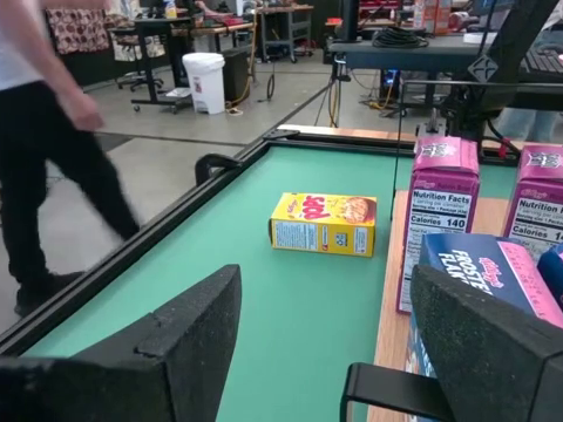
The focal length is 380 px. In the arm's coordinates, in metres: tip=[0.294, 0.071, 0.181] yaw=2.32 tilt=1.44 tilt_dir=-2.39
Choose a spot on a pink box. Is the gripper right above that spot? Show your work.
Pink box: pixel (556, 199)
Where the gripper would land: below the picture
Error right in the picture ≈ 0.137 m
Error up in the picture ≈ 0.103 m
Picture right, in the arm's axes = (cos(yaw), sin(yaw)) = (cos(2.32), sin(2.32)) = (-0.681, 0.732)
Picture up, in the arm's axes = (-sin(yaw), cos(yaw)) = (-0.732, -0.681)
Move = error right × picture right + error up × picture up = 0.137 × (-0.681, 0.732) + 0.103 × (-0.732, -0.681) = (-0.169, 0.030) m
New position = tip + move = (0.294, 0.071) + (-0.169, 0.030) = (0.125, 0.101) m
Distance to move = √((-0.169)² + 0.030²) = 0.172 m
Lined up (within 0.02 m)? 0.172 ≥ 0.02, so no
